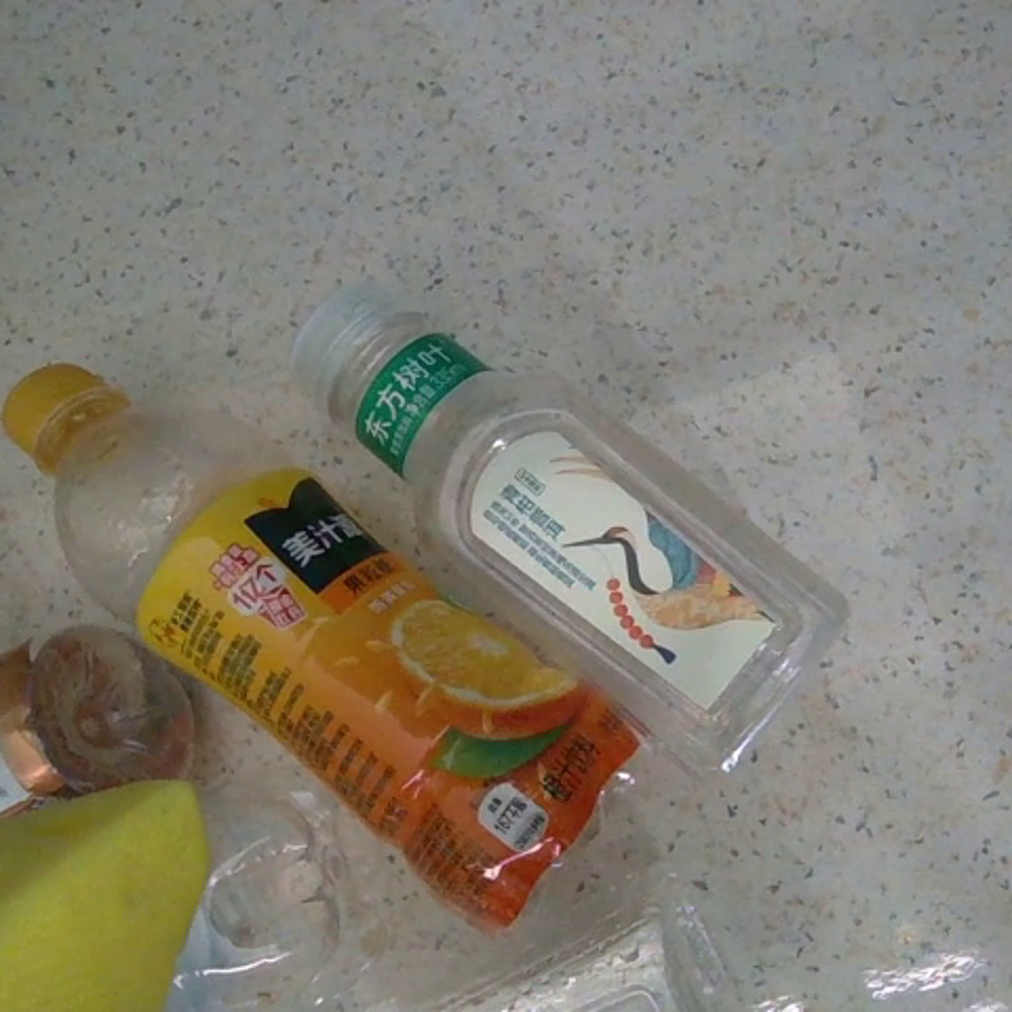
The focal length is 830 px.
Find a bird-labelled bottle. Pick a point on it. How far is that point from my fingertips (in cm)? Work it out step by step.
Where the fingertips would meet: at (609, 821), depth ≈ 9.3 cm
Bird-labelled bottle: at (606, 574), depth ≈ 19.3 cm
Forward = object depth - fingertip depth = 19.3 - 9.3 = 10.0 cm
Right of the fingertips ≈ 0.1 cm
Down from the fingertips ≈ -2.1 cm
Distance = sqrt(forward^2 + right^2 + down^2) = sqrt(10.0^2 + 0.1^2 + (-2.1)^2) = 10.2 cm
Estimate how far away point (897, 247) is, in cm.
25.7
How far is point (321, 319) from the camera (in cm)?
22.3
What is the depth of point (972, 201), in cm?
25.7
